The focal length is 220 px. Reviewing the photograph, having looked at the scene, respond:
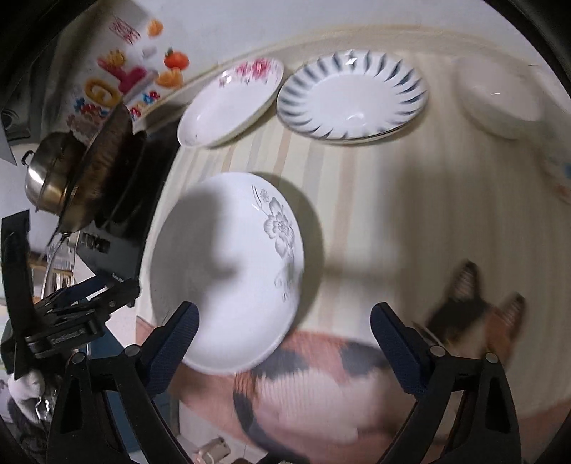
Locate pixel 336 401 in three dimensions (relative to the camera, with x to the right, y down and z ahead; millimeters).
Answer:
(47, 156, 170)

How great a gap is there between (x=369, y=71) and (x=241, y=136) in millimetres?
222

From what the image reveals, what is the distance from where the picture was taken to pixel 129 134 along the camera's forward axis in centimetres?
32.3

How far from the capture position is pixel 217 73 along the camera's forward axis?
0.349 m

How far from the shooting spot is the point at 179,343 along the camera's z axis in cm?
8.1

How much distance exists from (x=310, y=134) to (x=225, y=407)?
348 mm

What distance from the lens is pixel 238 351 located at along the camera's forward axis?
0.200 meters

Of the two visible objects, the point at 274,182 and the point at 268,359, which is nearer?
the point at 268,359

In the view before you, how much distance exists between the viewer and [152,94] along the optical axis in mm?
406

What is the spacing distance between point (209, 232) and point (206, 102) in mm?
306

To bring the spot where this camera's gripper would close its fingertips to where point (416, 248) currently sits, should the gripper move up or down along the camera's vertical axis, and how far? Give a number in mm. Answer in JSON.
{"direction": "up", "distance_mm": 29}

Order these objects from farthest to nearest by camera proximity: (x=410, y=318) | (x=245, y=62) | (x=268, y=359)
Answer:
(x=245, y=62), (x=268, y=359), (x=410, y=318)

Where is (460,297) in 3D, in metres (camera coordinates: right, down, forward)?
(0.158, 0.052, 0.153)

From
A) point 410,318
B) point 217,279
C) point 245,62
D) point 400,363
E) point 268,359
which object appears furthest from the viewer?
point 245,62

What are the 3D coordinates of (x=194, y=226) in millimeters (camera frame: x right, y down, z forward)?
(-123, -19, 271)

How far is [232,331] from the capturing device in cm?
22.5

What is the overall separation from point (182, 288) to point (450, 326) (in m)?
0.307

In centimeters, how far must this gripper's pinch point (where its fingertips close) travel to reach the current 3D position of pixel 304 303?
8.8

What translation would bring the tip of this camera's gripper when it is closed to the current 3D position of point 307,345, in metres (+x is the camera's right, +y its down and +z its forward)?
(0.018, 0.066, 0.070)

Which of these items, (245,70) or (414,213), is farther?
(245,70)

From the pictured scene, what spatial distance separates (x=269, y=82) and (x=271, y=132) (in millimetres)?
125

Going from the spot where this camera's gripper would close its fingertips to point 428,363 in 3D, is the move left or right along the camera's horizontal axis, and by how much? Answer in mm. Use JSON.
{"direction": "right", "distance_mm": 50}

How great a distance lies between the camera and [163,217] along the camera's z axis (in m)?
0.343

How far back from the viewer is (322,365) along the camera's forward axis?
0.616 feet

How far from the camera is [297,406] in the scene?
18.2 centimetres

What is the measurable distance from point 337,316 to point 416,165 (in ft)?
0.584

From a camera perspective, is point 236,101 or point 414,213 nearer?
point 414,213
